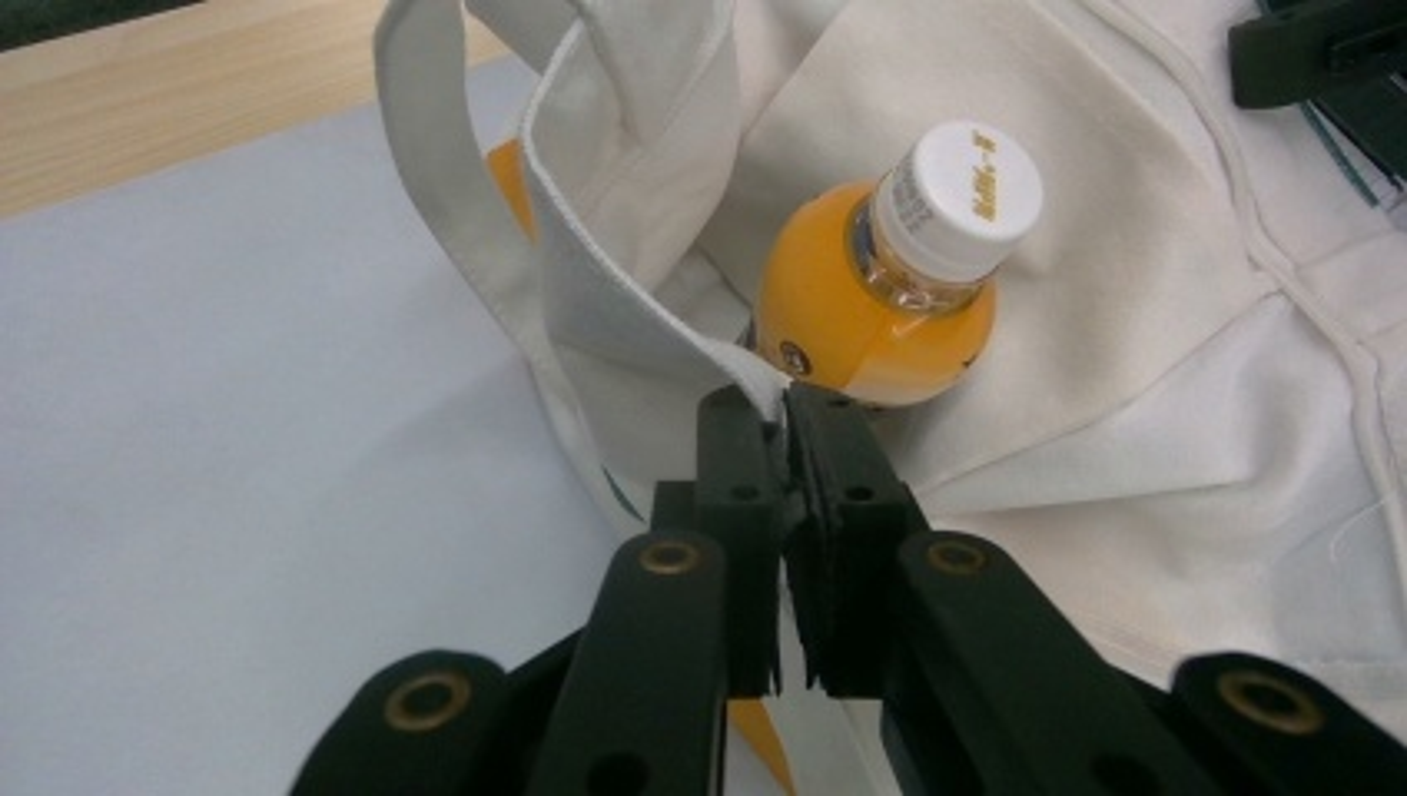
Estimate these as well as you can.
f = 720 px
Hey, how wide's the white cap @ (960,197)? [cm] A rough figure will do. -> It measures about 3 centimetres.
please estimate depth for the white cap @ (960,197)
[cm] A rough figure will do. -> That's 14 centimetres.
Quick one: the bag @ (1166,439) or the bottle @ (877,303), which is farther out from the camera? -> That would be the bag.
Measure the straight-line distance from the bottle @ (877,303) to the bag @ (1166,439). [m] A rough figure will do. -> My estimate is 0.11 metres.
